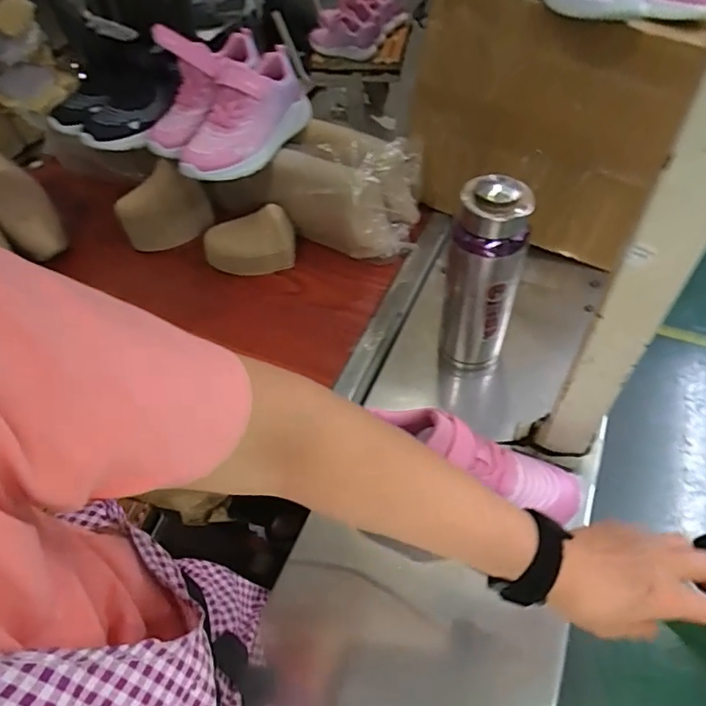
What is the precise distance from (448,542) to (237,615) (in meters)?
0.223

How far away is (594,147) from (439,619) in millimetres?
565

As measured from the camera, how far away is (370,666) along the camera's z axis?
18.86 inches

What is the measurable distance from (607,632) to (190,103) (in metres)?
0.767

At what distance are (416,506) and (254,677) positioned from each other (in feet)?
0.977

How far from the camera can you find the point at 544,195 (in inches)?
27.23

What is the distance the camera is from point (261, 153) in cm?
66.0

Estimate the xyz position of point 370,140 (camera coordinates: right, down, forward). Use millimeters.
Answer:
(24, -295, 714)

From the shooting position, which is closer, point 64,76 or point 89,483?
point 89,483

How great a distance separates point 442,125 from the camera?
0.747 metres

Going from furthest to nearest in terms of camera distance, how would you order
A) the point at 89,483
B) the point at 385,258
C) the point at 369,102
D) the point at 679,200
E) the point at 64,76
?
1. the point at 369,102
2. the point at 64,76
3. the point at 385,258
4. the point at 679,200
5. the point at 89,483

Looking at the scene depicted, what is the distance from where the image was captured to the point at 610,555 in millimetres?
354

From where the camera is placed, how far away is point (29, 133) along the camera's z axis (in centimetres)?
155.1

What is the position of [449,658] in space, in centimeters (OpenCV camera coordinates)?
(8.8, 28.0, 47.1)

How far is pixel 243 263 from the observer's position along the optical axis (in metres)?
0.750

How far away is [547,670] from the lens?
44.6 centimetres

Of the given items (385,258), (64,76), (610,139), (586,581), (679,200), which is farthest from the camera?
(64,76)

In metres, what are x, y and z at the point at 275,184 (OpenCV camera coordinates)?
(-0.107, -0.232, 0.710)

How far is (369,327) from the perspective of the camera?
0.667 meters

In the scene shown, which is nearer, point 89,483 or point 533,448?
point 89,483

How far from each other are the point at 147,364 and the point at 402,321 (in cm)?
49.8

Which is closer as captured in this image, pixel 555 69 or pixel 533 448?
pixel 533 448

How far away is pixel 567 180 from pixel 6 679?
71.6cm
